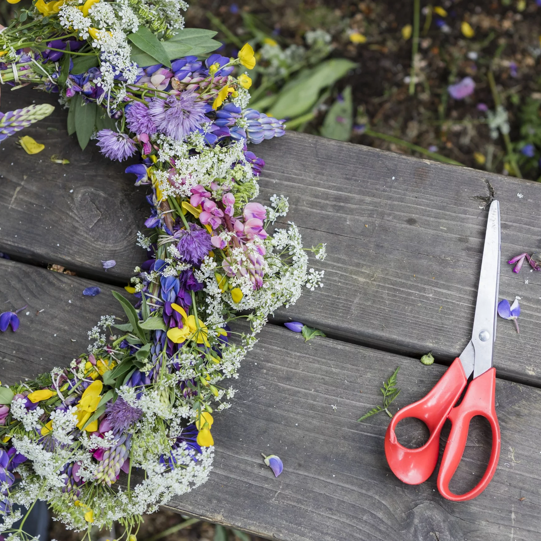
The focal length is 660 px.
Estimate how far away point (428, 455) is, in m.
0.455
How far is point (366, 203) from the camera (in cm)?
48.6
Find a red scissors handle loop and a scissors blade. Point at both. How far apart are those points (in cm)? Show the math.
Red scissors handle loop: pixel (459, 435), depth ≈ 45.0 cm
Scissors blade: pixel (488, 294), depth ≈ 46.9 cm
Difference across the image ≈ 9.9 cm
Depth difference = 46.9 - 45.0 = 1.9 cm
Total distance = √(difference across the image² + depth difference²) = √(9.9² + 1.9²) = 10.1 cm
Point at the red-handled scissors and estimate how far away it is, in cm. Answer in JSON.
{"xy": [454, 387], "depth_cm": 46.3}
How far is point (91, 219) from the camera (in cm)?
49.0
